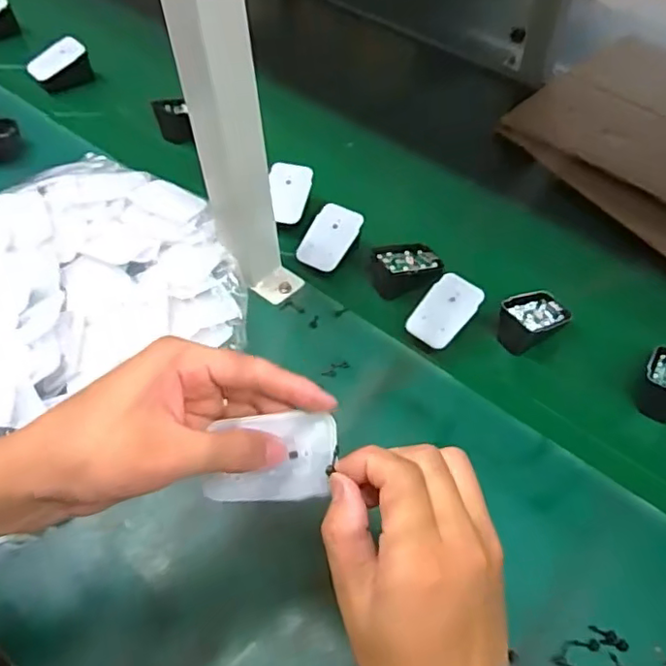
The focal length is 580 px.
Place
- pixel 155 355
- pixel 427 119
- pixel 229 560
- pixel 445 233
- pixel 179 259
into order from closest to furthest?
pixel 155 355 → pixel 229 560 → pixel 179 259 → pixel 445 233 → pixel 427 119

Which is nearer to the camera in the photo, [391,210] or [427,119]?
[391,210]

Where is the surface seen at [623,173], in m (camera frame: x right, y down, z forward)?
(0.348, -0.191, 0.666)

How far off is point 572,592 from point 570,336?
249 millimetres

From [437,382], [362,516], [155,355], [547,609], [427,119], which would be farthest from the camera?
[427,119]

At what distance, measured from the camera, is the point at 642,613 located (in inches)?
14.19

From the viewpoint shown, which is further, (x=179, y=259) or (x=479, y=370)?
(x=179, y=259)

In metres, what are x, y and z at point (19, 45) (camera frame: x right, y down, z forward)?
(-0.457, -0.425, 0.962)

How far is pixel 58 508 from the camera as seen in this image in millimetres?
302

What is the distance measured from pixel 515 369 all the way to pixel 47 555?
38.8 centimetres

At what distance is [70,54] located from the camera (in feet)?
2.718

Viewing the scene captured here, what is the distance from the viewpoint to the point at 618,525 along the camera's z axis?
15.84 inches

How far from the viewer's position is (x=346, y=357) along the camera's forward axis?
0.509 m

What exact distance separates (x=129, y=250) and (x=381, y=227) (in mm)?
269

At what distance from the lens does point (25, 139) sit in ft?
2.409

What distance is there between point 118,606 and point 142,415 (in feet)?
0.609

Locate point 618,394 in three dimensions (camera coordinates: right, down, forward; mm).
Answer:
(259, 55, 495)

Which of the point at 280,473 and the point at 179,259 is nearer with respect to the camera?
the point at 280,473

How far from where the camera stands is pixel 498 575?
0.248 meters

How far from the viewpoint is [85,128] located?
867 mm

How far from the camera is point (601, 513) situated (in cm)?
40.9

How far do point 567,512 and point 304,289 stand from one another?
306 mm

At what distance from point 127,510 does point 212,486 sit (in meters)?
0.159
